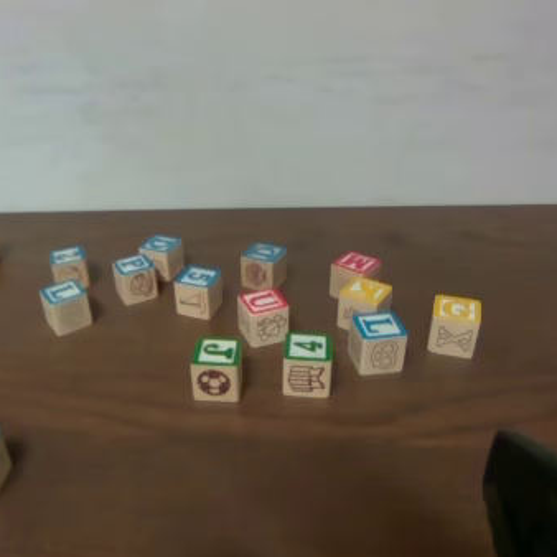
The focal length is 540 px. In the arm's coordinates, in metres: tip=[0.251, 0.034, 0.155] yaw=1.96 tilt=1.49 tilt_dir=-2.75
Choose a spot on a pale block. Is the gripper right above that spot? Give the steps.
Pale block: at (261, 305)
Where the gripper would land: below the picture
Error right in the picture ≈ 0.032 m
Error up in the picture ≈ 0.270 m
Picture right, in the arm's axes = (cos(yaw), sin(yaw)) = (cos(1.96), sin(1.96)) = (-0.379, 0.925)
Picture up, in the arm's axes = (-sin(yaw), cos(yaw)) = (-0.925, -0.379)
Move = error right × picture right + error up × picture up = 0.032 × (-0.379, 0.925) + 0.270 × (-0.925, -0.379) = (-0.262, -0.073) m
New position = tip + move = (0.251, 0.034) + (-0.262, -0.073) = (-0.011, -0.039) m
Length of the move = √((-0.262)² + (-0.073)²) = 0.272 m
Lined up (within 0.02 m)? 0.272 ≥ 0.02, so no
